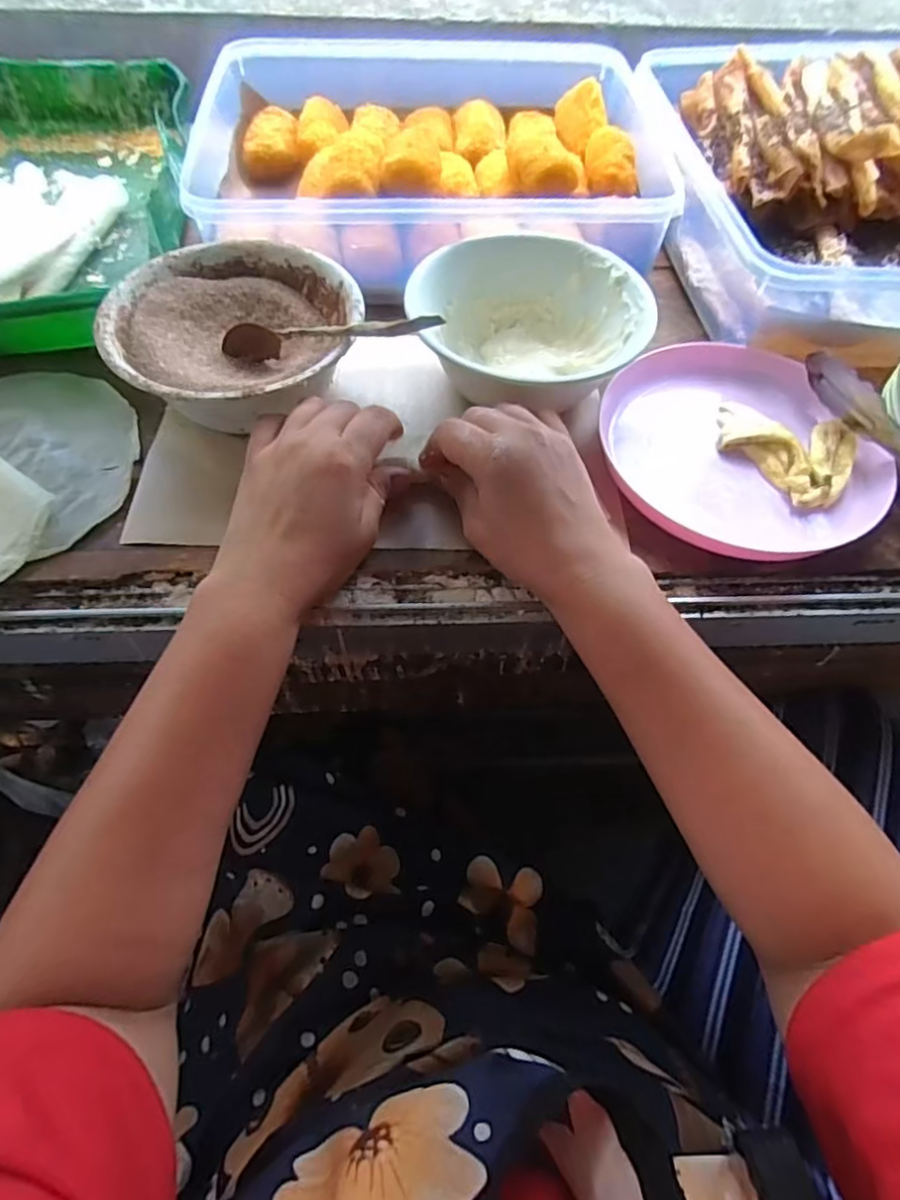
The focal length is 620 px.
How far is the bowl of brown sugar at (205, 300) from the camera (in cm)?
39.9
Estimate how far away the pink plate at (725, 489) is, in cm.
40.5
